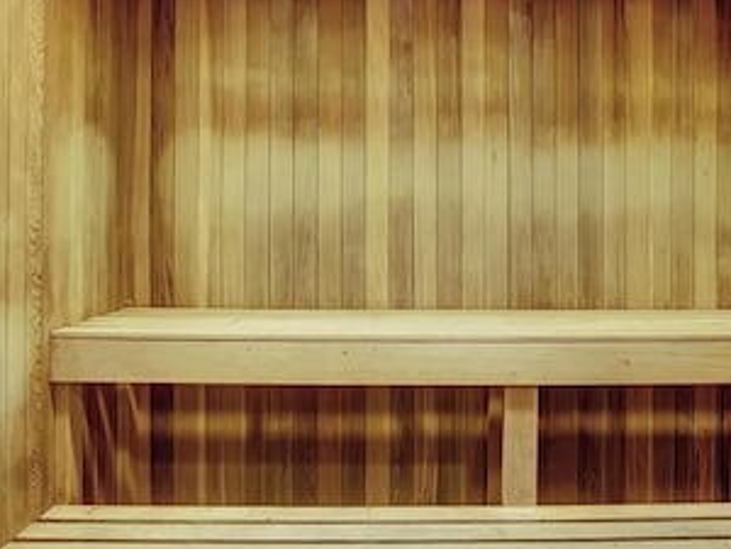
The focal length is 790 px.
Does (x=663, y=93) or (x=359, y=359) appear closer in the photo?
(x=359, y=359)

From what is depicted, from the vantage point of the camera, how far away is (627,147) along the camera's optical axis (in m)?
2.56

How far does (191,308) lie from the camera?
268cm

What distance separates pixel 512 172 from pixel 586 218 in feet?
0.96

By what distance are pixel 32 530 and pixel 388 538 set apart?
0.87m

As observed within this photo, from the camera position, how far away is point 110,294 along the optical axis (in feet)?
8.53

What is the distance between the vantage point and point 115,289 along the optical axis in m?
2.63

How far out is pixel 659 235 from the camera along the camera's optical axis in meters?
2.58

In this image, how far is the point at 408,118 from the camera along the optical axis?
8.57ft

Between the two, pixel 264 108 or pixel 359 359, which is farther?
pixel 264 108

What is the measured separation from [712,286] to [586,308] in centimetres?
44

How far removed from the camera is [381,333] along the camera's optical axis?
2.13 m

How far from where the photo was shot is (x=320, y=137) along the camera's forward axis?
104 inches

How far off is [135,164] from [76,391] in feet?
2.46

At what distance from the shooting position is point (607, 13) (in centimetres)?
253

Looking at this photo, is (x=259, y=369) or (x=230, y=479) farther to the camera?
(x=230, y=479)

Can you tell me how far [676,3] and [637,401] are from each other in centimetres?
135

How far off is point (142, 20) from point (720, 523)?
7.49 ft

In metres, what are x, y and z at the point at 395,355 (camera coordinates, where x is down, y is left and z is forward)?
(0.21, -0.09, 2.11)

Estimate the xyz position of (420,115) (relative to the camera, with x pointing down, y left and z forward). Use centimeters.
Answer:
(-53, -19, 261)

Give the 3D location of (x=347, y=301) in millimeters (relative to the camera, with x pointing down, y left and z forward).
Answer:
(85, 51, 2666)
